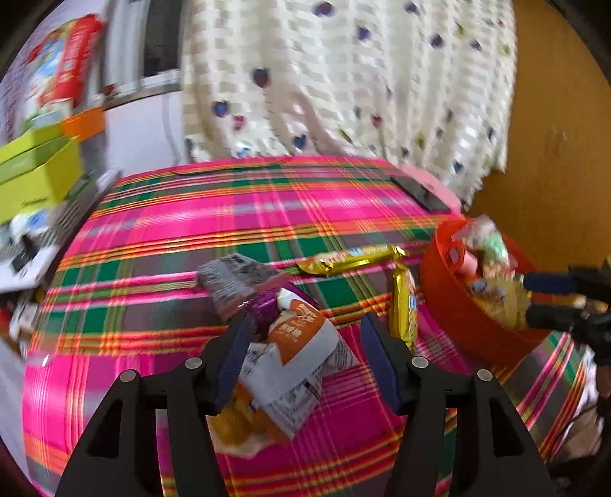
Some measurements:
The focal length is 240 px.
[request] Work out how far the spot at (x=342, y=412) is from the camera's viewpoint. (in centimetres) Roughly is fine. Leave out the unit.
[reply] 15
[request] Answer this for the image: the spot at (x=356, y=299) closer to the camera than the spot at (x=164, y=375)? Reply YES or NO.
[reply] NO
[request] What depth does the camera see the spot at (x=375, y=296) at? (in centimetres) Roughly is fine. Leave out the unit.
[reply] 24
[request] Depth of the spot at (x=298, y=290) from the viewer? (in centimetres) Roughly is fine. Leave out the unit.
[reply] 19
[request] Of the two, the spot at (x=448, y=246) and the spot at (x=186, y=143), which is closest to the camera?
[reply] spot at (x=448, y=246)
